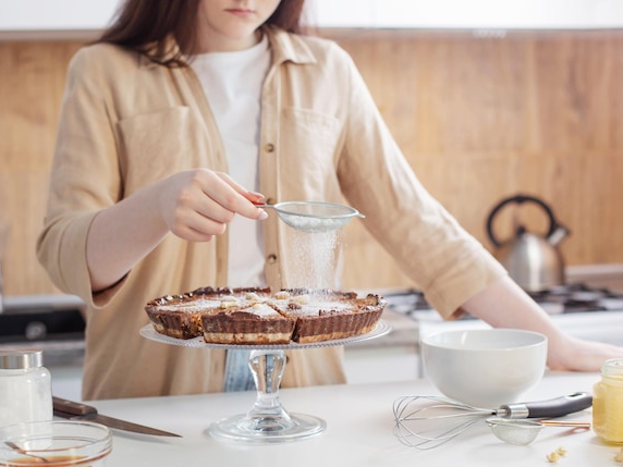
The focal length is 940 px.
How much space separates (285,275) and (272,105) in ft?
1.02

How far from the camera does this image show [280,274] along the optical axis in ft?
5.35

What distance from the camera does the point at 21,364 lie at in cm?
116

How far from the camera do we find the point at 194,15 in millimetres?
1676

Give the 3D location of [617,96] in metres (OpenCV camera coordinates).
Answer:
(1.04, -0.47, 3.20)

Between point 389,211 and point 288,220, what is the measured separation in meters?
0.46

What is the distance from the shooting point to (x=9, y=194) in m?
2.75

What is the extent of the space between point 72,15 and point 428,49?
1191mm

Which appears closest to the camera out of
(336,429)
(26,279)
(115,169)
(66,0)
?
(336,429)

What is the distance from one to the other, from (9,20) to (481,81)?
151cm

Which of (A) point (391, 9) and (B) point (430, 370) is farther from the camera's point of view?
(A) point (391, 9)

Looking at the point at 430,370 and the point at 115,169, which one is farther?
the point at 115,169

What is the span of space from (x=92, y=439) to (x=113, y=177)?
2.16ft

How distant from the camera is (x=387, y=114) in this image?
3.00m

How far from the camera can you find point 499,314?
5.19 ft

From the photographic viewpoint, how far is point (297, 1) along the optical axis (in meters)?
1.78

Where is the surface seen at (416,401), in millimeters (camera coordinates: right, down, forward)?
(152, 243, 1358)

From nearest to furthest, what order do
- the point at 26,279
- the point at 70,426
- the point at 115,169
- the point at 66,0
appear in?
1. the point at 70,426
2. the point at 115,169
3. the point at 66,0
4. the point at 26,279

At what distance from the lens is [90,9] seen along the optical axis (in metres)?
2.35

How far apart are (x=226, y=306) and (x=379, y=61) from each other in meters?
1.88

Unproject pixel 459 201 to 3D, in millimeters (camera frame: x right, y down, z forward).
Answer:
(483, -103, 3070)

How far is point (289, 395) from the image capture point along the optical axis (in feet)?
4.72

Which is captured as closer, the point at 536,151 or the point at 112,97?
the point at 112,97
